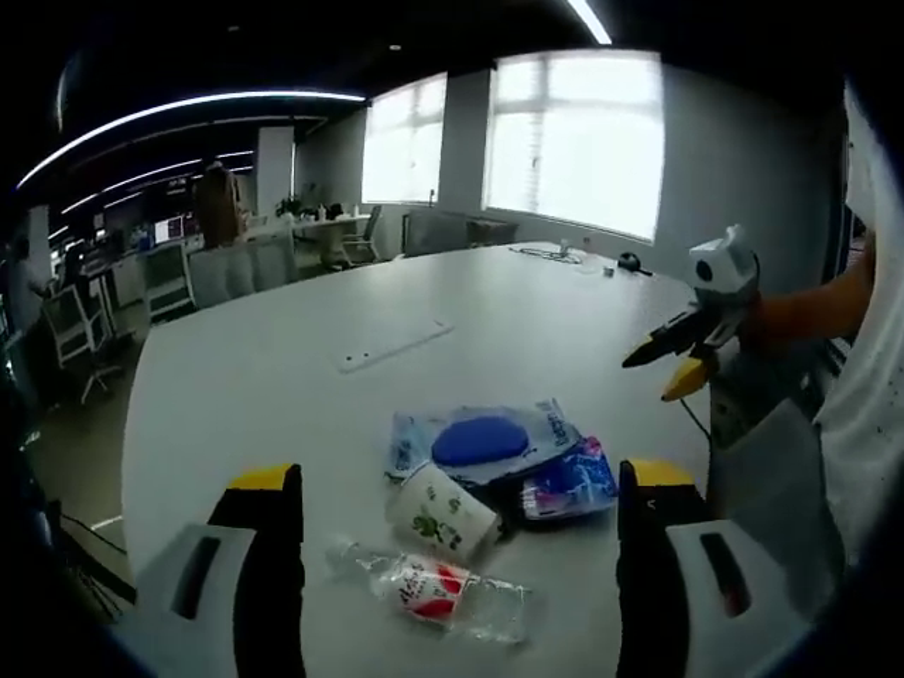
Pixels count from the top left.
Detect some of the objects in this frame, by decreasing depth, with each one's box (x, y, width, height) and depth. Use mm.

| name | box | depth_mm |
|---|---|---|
| green potted plant | [275, 195, 27, 24] | 2863 |
| office chair | [340, 205, 41, 62] | 2857 |
| office chair | [401, 208, 69, 50] | 2230 |
| office chair | [243, 229, 55, 63] | 935 |
| blue wet wipes pack | [386, 398, 196, 88] | 321 |
| blue wet wipes pack | [521, 436, 96, 84] | 241 |
| white paper cup | [387, 462, 113, 100] | 216 |

